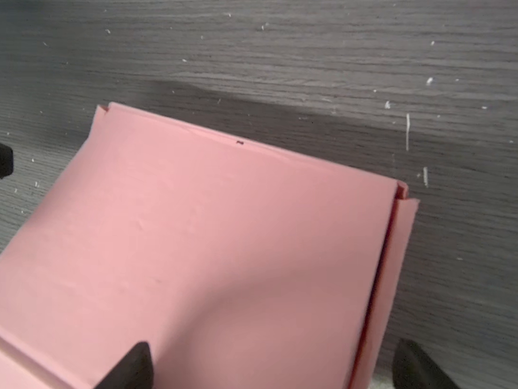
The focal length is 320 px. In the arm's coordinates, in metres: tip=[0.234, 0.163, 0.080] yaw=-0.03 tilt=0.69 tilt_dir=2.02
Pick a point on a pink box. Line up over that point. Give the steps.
Pink box: at (221, 247)
Going straight down, the gripper lands at: (330, 301)
Offset right in the picture ~ -0.025 m
Offset up in the picture ~ 0.028 m
Picture right, in the arm's axes = (cos(yaw), sin(yaw)) = (cos(-0.03), sin(-0.03)) = (1.000, -0.030)
Picture up, in the arm's axes = (-sin(yaw), cos(yaw)) = (0.030, 1.000)
Move = offset right * picture right + offset up * picture up = -0.025 * (1.000, -0.030) + 0.028 * (0.030, 1.000) = (-0.024, 0.029) m
Target = tip + move = (0.234, 0.163) + (-0.024, 0.029) = (0.210, 0.192) m
Distance to move = sqrt((-0.024)**2 + 0.029**2) = 0.038 m
Lined up before moving (within 0.02 m)? 0.038 >= 0.02, so no
